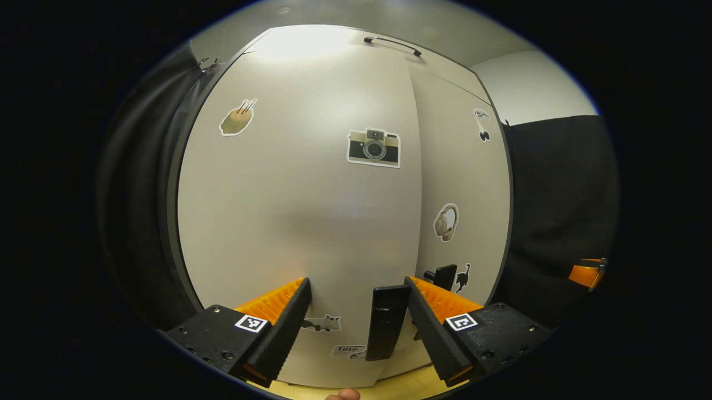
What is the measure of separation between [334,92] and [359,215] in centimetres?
14.8

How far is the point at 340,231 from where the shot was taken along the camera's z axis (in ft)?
0.484

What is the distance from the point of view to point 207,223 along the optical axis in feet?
0.400

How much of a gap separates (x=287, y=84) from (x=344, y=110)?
0.079m

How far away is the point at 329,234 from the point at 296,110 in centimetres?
13.7

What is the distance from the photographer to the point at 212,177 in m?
0.125

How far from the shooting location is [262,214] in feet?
0.441

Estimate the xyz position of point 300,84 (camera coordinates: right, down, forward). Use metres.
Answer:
(-0.062, -0.146, 0.147)

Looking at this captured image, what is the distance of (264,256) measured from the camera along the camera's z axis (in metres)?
0.132

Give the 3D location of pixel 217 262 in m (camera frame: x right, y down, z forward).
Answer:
(-0.133, 0.065, 0.121)

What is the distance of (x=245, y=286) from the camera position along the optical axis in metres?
0.125

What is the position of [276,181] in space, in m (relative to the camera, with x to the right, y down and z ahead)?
(-0.068, -0.020, 0.139)

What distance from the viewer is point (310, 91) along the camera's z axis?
14.9cm

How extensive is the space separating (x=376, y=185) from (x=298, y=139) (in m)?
0.085

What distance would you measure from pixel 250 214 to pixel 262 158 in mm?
56

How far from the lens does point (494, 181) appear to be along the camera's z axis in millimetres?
241

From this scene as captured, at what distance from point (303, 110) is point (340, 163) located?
0.242 ft

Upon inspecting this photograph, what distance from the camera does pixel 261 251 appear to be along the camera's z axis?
13.2 centimetres
